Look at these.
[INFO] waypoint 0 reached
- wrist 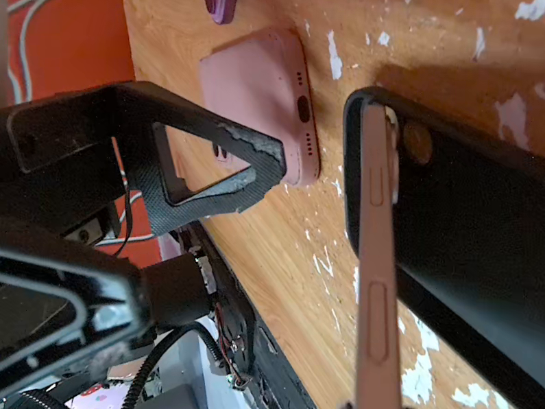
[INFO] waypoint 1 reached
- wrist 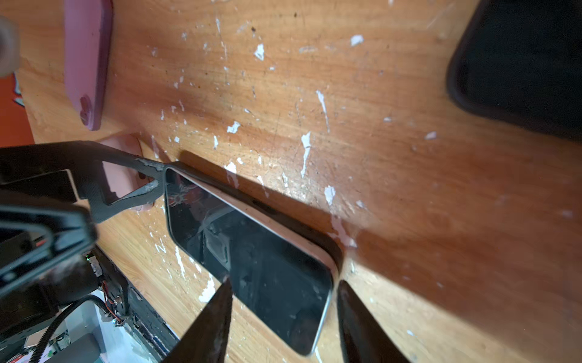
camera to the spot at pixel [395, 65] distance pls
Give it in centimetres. 8.0
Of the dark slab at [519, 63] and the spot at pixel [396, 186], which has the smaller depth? dark slab at [519, 63]
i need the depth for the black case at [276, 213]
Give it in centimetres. 12.5
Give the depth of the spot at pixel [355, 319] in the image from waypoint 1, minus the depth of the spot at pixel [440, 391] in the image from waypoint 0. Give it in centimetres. -11.4
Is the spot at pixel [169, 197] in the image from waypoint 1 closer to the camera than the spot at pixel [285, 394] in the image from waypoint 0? Yep.
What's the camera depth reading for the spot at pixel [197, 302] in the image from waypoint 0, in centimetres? 48.4
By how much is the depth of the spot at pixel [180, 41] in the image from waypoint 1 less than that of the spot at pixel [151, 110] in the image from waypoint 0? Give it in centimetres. 7.2
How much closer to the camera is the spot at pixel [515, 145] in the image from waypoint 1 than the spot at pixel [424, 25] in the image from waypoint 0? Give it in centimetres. 7.3
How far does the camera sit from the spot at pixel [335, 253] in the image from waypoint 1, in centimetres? 10.8
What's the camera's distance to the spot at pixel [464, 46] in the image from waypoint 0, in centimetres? 12.8
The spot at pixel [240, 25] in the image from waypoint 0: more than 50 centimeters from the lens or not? Nope.
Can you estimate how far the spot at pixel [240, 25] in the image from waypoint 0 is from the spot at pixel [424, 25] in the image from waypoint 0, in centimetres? 16.6
